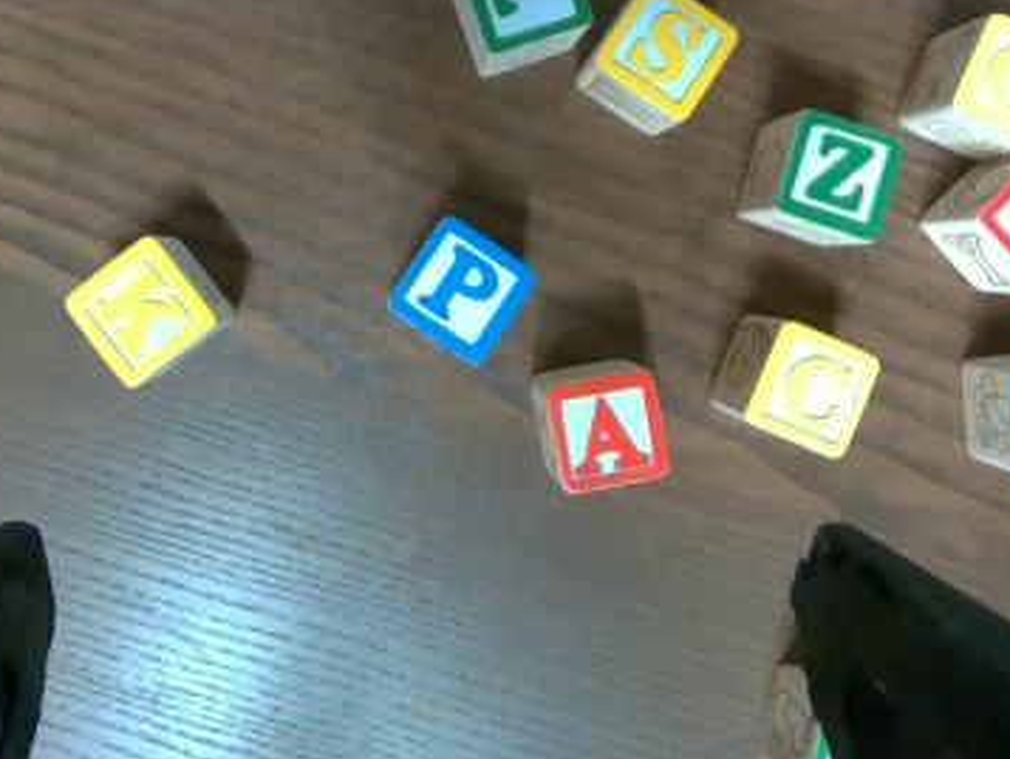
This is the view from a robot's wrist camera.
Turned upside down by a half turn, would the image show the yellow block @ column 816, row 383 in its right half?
no
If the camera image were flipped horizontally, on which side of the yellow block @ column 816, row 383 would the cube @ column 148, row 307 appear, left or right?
right
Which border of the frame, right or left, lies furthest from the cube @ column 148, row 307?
right
